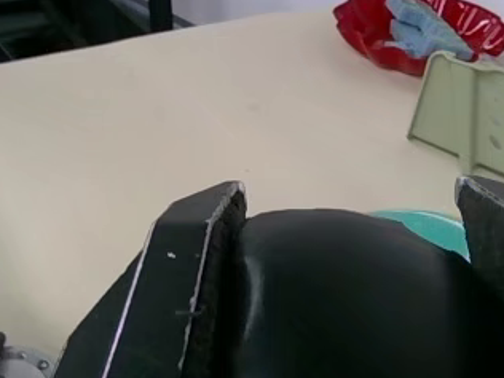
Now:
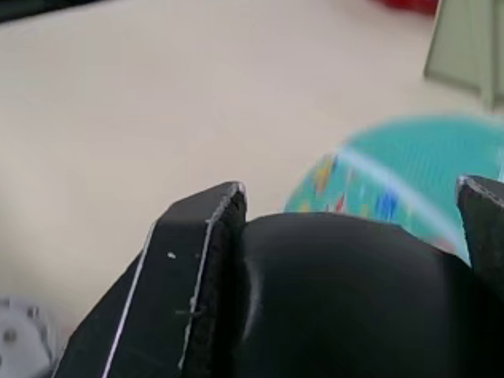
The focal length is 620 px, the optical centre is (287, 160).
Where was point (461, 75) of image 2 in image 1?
[442, 142]
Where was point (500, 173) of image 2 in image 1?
hidden
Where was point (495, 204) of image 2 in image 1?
on the gripper
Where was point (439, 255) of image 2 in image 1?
on the gripper
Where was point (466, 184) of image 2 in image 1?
on the gripper
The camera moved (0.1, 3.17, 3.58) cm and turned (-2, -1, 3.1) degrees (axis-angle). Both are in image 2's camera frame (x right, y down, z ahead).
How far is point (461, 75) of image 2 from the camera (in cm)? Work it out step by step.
Same point in image 1: (442, 142)
Lens distortion: small
With the camera's turn undone = (442, 142) rotated by (2, 1, -3.1) degrees = (452, 111)
Disparity in y = 111 - 75 = 36 px
Pixels from centre = 111 - 160 = -49 px
Depth = (focal length × move down - pixels from centre × move ahead) / disparity = (620 × 3.17 - (-49) × 3.58) / 36 = (1965.4 - (-175.42)) / 36 = 2140.82 / 36 = 59.5 cm
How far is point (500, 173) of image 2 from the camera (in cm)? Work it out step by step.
Same point in image 1: hidden, so can't triangulate
Estimated depth ≈ 23.6 cm
